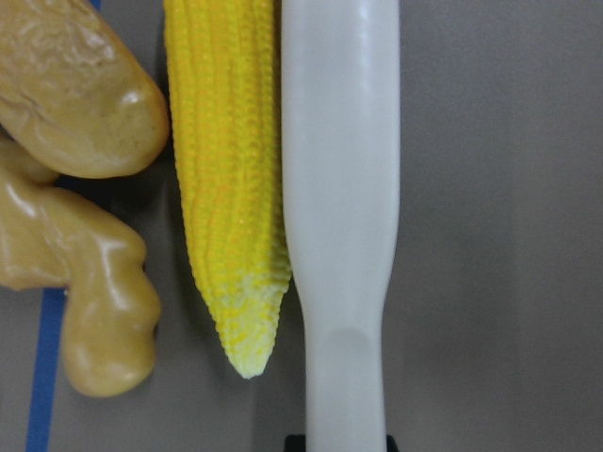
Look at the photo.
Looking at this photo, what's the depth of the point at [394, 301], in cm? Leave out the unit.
19.2
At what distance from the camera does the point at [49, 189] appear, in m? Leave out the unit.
0.177
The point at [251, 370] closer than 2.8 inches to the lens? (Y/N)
N
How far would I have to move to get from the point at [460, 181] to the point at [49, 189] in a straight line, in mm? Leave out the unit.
174
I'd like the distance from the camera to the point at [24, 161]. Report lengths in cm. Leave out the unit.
17.3
